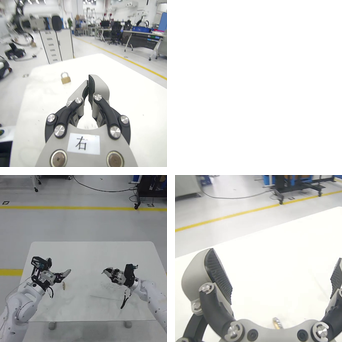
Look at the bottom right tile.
Operator: camera to the surface at (202, 205) distance pls
Robot: 2.38 metres
Operator: camera to the surface at (341, 280) distance pls
Robot: 0.09 metres
Operator: camera to the surface at (204, 203) distance pls
Robot: 2.42 metres
Operator: camera to the surface at (236, 262) distance pls
Robot: 0.45 metres
